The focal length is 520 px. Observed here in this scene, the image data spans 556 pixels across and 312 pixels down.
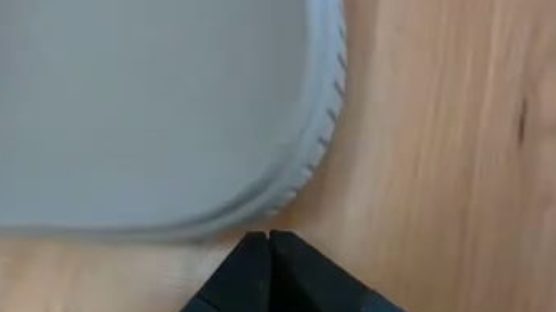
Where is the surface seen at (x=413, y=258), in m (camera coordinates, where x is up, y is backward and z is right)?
(-0.022, -0.113, 0.028)

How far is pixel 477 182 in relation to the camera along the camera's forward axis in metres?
0.115

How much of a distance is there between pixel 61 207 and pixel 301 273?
55mm

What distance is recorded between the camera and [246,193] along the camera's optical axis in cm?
10.0

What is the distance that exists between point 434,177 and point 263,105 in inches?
1.65

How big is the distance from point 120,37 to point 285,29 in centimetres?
3.7

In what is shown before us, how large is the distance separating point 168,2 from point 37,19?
3.2cm

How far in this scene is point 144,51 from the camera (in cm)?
10.8

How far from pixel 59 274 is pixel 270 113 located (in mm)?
68

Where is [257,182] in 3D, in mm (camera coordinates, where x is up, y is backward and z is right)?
(-5, -99, -4)

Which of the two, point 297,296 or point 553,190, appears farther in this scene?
point 553,190

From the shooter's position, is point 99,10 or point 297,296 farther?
point 99,10

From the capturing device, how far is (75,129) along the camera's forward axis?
10.8 centimetres

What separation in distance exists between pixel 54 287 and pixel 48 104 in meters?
0.046

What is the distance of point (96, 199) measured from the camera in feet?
0.342

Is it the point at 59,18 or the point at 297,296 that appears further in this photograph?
the point at 59,18

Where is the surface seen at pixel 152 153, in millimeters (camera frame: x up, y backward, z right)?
(0, -105, -26)

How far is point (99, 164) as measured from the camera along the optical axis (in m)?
0.106

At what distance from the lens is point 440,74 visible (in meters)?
0.121

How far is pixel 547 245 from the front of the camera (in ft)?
0.362

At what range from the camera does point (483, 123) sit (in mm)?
117
